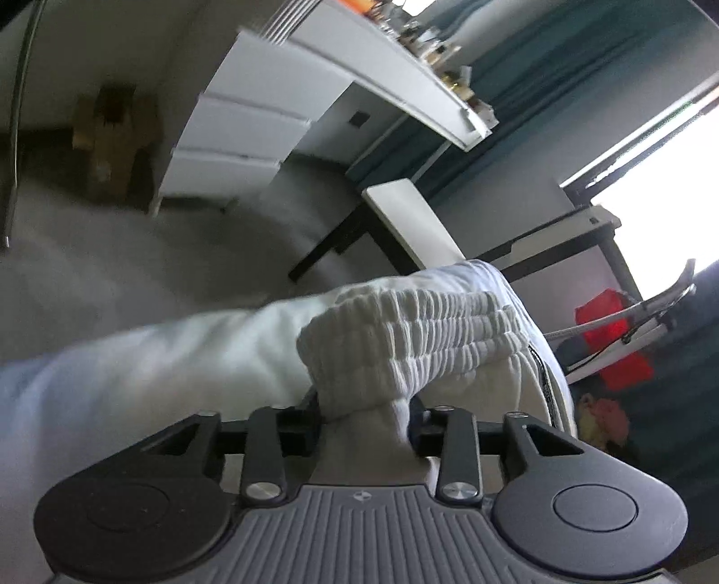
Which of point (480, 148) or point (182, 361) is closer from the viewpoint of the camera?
point (182, 361)

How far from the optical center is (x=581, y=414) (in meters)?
1.120

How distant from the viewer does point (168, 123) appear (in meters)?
0.711

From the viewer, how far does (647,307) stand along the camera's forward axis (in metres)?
0.780

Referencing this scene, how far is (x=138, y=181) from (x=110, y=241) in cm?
25.2

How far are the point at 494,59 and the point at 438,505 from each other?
1.904m

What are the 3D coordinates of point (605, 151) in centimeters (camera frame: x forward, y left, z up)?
(119.8, -122.0, 79.3)

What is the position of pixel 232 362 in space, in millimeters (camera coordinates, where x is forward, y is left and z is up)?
(187, 77, -31)

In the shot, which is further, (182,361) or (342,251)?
(342,251)

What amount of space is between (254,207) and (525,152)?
133.0 centimetres

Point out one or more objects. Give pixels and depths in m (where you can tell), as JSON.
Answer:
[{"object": "red bag", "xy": [616, 332], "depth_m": 0.884}, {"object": "white desk", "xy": [404, 67], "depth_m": 0.810}, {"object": "ribbed elastic waistband", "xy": [418, 332]}]

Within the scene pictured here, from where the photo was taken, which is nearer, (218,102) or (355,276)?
(218,102)

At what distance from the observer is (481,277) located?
487mm

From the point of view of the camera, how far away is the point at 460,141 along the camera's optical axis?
1.296 m

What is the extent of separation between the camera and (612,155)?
1.205 m

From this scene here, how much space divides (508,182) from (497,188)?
66 millimetres

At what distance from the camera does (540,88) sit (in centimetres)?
119.7

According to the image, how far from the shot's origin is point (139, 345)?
162mm
